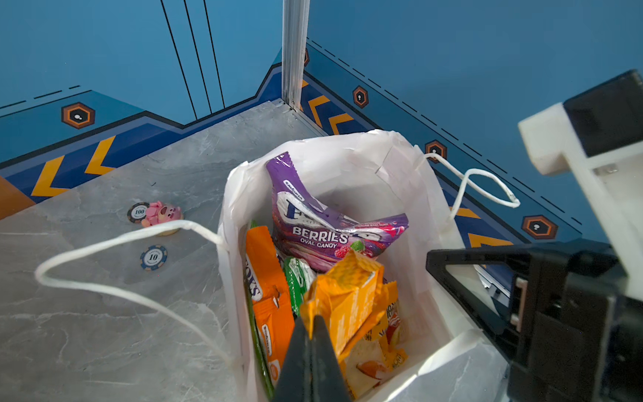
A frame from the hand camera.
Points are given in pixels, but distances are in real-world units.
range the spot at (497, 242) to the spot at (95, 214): 29 in
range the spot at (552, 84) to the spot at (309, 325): 17 in
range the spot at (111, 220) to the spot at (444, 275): 20 in
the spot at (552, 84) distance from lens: 13 in
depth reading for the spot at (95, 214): 17 in
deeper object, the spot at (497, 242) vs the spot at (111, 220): The spot at (497, 242)
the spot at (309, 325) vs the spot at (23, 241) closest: The spot at (309, 325)
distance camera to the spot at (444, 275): 8 in
